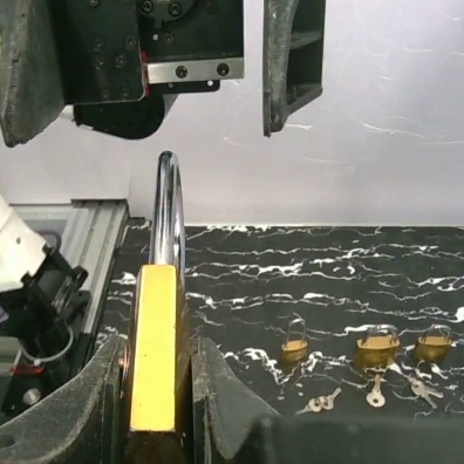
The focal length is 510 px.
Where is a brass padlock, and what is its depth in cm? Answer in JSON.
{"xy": [377, 346], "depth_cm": 57.6}
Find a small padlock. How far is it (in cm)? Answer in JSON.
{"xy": [294, 346], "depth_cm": 59.9}
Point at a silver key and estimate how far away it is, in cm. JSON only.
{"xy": [418, 387], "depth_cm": 57.9}
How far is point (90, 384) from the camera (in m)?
0.103
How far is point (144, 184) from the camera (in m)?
0.830
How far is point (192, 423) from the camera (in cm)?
10.6
